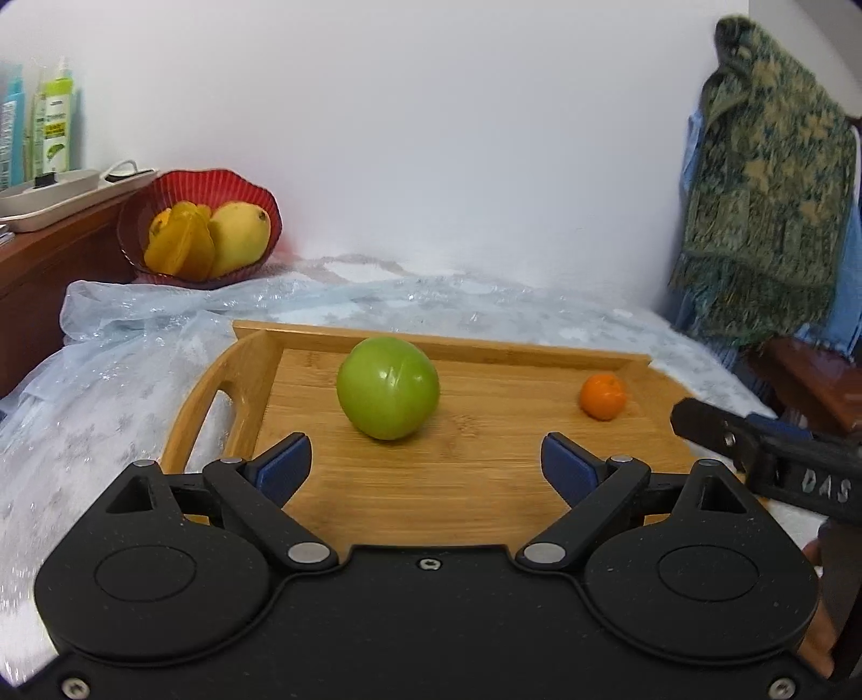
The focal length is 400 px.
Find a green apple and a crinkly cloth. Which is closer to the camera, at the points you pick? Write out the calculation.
Green apple: at (387, 394), depth ≈ 21.5 cm
Crinkly cloth: at (108, 377), depth ≈ 24.7 cm
Depths: 21.5 < 24.7
Answer: green apple
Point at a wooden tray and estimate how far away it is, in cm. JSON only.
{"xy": [474, 485], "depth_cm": 22.2}
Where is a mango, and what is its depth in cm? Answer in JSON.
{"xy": [240, 237], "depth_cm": 40.5}
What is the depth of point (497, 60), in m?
0.501
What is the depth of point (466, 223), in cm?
63.1
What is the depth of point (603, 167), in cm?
60.1
